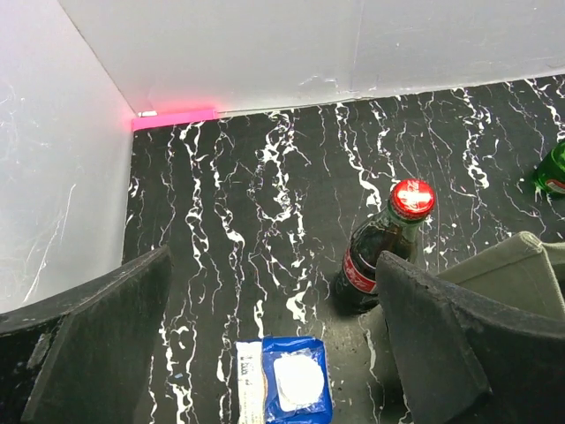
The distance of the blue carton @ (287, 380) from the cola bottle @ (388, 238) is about 5in.
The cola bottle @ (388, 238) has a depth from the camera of 10in.
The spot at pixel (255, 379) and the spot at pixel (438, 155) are 19in apart.
